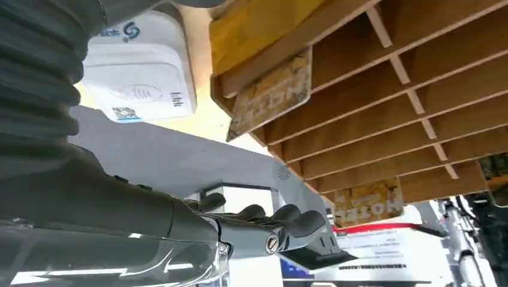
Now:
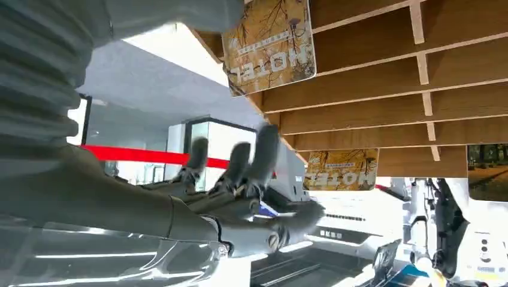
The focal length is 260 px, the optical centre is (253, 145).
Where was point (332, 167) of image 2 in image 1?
[359, 201]
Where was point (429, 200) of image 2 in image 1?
[470, 232]
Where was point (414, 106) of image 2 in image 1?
[417, 133]
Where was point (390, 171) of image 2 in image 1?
[414, 197]
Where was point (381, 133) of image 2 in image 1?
[395, 162]
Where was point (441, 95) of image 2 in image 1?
[440, 118]
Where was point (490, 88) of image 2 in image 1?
[477, 106]
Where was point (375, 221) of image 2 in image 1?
[419, 265]
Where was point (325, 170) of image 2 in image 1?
[353, 205]
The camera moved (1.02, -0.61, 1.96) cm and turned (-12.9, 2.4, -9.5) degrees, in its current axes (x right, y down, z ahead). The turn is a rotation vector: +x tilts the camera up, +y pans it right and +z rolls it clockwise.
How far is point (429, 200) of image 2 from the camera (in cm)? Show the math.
Same point in image 1: (470, 232)
Lens distortion: small
With the camera's turn undone = (470, 232) rotated by (12.9, -2.4, 9.5) degrees = (429, 199)
Parallax in y = 199 − 200 = -1 px, too small to triangulate
Depth ≈ 170.7 cm
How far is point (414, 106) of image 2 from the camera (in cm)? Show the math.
Same point in image 1: (417, 133)
Lens distortion: small
With the camera's turn undone = (417, 133) rotated by (12.9, -2.4, 9.5) degrees = (410, 101)
Parallax in y = 101 − 106 = -5 px, too small to triangulate
Depth ≈ 15.0 cm
